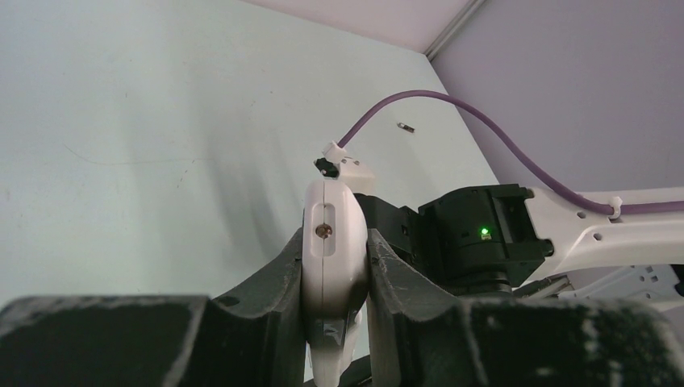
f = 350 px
straight-line distance the spot at pixel (x=423, y=237) to the spot at pixel (x=150, y=201) (centimeters) ... 32.5
sensor-to-spot at pixel (x=406, y=285) distance (centimeters) ... 8.8
greater camera distance (the spot at pixel (x=370, y=310), the spot at pixel (x=423, y=237)) ... spot at pixel (x=423, y=237)
the spot at pixel (x=552, y=140) depth estimate (centimeters) ... 81.6
Euclidean the spot at pixel (x=540, y=97)–the spot at pixel (x=552, y=140) (centimeters) ... 10.8
